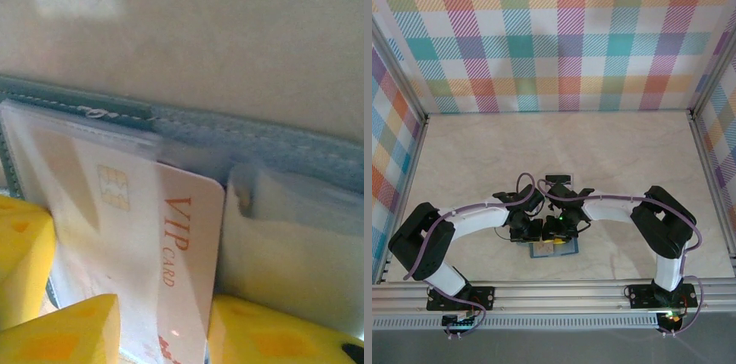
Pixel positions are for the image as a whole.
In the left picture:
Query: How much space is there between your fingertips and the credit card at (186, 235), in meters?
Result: Close to 0.030 meters.
